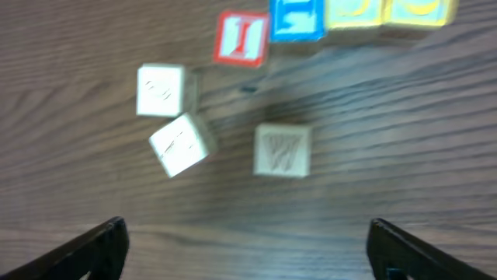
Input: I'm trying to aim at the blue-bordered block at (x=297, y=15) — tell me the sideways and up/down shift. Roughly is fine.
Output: 28 mm right and 76 mm up.
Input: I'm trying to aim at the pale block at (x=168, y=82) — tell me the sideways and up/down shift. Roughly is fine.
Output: 50 mm left and 37 mm up.
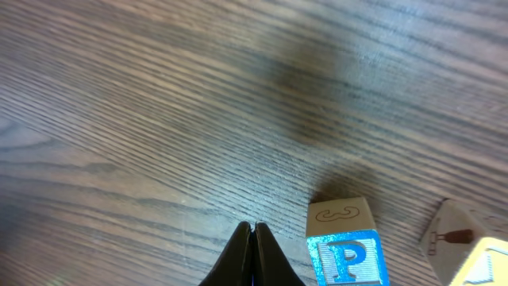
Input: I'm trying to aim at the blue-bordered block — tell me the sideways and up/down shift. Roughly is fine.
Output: 38 mm right and 12 mm down.
